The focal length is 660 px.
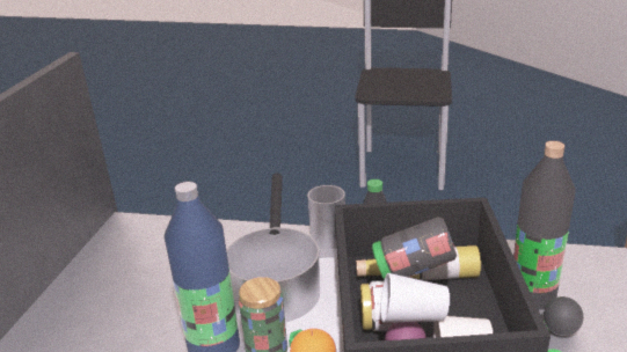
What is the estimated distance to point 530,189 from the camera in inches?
41.90

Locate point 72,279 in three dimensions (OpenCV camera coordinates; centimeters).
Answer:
(-46.6, 20.3, 132.2)

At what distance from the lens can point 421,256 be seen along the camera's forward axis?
106.5cm

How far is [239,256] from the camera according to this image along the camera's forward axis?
1254 mm

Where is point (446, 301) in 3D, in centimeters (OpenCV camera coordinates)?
(20.6, 19.5, 100.0)

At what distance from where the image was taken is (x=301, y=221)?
9.661 ft

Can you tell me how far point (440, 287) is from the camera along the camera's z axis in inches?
39.96

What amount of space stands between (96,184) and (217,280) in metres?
0.55

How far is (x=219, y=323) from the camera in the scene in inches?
41.77

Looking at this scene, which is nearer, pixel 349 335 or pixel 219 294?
pixel 349 335

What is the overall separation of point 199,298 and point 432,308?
35.9cm

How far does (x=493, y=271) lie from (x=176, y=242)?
0.58 m

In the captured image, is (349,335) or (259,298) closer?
(349,335)

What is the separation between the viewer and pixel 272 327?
1.04m

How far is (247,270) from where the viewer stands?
1282 mm

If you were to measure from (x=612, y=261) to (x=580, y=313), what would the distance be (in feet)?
0.86

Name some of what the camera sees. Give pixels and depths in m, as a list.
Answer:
- cup (413, 300): 0.990 m
- bottle (202, 278): 1.010 m
- pot (278, 261): 1.301 m
- ball (563, 316): 1.056 m
